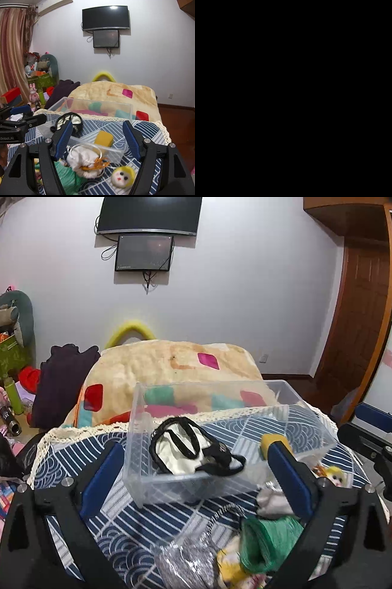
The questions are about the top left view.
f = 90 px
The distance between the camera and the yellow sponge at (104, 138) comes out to 20.9 centimetres.
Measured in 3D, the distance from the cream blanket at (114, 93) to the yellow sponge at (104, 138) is 50.9 centimetres.
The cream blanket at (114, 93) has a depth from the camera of 68.8 centimetres.
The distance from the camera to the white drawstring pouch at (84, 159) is 13.3 centimetres.
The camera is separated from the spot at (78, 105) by 34.0 centimetres.
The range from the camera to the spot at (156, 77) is 128.9 centimetres.
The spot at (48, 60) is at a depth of 147.5 centimetres.
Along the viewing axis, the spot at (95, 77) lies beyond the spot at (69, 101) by 120.1 centimetres.
